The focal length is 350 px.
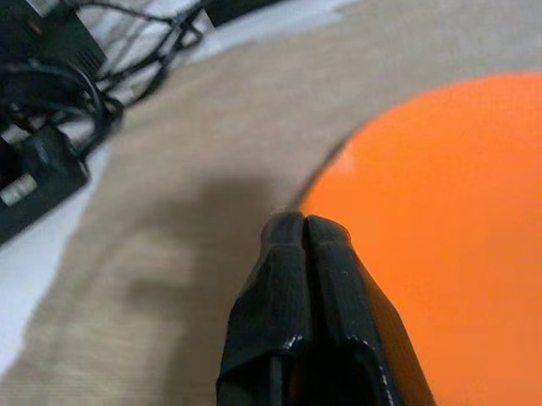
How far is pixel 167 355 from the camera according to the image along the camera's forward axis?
0.156 m

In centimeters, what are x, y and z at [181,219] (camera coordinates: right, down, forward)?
(-5.5, 0.9, 20.5)

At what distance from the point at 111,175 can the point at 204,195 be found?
0.105 m

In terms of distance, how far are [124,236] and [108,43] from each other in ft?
0.973

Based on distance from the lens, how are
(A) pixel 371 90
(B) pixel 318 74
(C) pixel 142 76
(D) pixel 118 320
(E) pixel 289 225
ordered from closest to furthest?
(E) pixel 289 225 → (D) pixel 118 320 → (A) pixel 371 90 → (B) pixel 318 74 → (C) pixel 142 76

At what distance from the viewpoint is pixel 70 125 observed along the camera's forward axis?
324mm

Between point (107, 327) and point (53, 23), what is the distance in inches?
12.68

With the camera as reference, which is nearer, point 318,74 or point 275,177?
point 275,177

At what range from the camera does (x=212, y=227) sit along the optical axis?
0.191 metres

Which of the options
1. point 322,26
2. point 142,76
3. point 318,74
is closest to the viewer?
point 318,74

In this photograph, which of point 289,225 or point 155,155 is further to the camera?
point 155,155

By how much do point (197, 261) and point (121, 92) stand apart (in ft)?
0.751

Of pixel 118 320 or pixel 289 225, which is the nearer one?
pixel 289 225

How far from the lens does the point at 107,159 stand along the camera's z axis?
284 millimetres

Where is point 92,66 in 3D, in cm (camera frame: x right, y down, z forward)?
(-19.6, -15.1, 36.7)

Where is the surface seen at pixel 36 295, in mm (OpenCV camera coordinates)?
(-153, 58, 218)

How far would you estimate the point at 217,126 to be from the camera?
24.9cm

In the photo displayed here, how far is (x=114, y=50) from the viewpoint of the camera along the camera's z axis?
40.1cm

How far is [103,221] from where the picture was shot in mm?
239

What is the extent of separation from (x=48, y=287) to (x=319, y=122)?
0.202 meters

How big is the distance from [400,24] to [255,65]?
113 mm

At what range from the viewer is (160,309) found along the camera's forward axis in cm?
17.3

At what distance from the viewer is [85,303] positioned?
0.643 ft
